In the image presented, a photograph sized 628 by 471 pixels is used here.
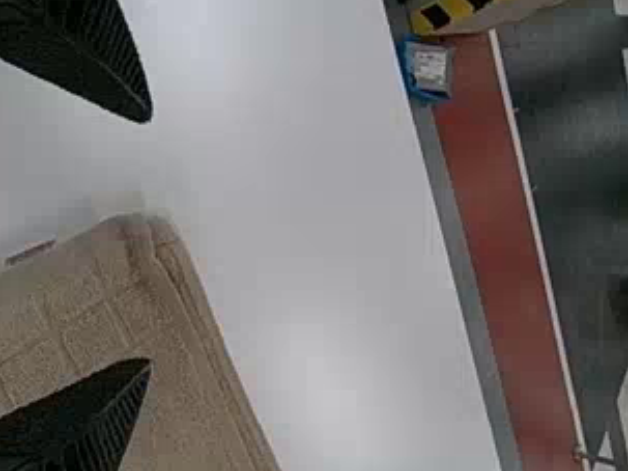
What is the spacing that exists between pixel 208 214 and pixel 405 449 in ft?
0.953

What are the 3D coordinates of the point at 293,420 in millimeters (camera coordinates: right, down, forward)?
(-15, 139, 336)

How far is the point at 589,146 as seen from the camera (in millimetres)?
3816

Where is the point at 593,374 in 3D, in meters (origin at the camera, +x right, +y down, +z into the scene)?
(2.173, 1.079, 3.360)

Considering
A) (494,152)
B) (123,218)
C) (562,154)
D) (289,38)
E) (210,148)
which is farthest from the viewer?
(562,154)

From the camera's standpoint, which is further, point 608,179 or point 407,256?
point 608,179

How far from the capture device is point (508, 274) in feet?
8.048

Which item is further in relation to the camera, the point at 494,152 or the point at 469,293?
the point at 494,152

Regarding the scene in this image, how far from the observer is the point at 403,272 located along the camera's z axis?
0.437m

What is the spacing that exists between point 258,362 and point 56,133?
7.50 inches

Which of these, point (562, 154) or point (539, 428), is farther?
point (562, 154)

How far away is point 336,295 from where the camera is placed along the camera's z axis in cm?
37.7

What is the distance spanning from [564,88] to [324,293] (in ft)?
12.741

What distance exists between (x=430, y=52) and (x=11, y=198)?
1883 mm

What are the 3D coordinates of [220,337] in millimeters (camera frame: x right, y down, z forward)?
(-59, 64, 286)

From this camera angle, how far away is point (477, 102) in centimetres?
238.1

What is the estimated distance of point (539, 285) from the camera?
2.754 meters

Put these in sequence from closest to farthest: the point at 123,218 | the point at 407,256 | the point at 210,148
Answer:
the point at 123,218
the point at 210,148
the point at 407,256

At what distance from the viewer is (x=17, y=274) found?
0.726ft

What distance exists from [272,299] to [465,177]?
81.00 inches

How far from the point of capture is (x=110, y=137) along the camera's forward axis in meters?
0.267

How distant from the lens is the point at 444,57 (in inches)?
72.98

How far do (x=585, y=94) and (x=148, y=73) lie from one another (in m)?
4.519
